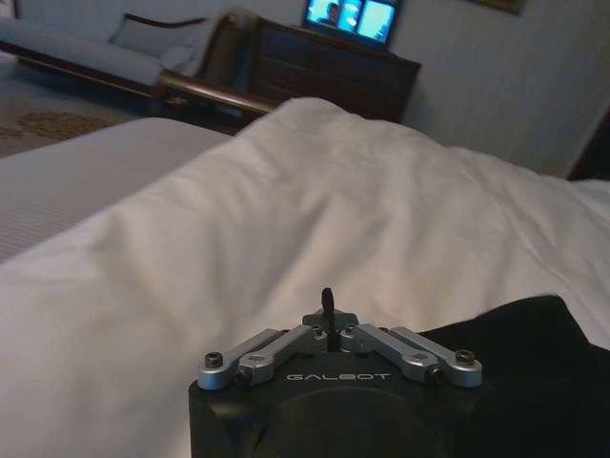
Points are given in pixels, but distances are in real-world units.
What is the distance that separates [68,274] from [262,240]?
0.520ft

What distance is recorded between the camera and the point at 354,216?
1.472 ft

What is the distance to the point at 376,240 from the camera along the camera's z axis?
41.8cm

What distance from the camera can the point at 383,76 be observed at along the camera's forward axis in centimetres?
256.3

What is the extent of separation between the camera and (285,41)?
2539mm

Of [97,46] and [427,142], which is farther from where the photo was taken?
[97,46]

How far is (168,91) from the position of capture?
1.331 meters

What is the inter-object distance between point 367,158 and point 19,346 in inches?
27.48

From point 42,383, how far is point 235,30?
2664mm

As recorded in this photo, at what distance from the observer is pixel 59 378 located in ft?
0.496

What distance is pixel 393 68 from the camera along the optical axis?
8.311ft

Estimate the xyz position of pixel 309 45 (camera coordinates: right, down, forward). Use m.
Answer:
(0.016, -1.277, 2.534)

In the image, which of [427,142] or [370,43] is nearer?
[427,142]

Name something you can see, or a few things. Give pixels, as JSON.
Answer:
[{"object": "black cloth", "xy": [534, 363]}]

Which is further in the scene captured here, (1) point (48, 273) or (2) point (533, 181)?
(2) point (533, 181)

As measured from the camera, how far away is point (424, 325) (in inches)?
12.35

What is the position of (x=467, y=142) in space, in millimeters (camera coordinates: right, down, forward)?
(1336, -761, 3120)

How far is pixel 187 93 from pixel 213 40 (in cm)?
126.6
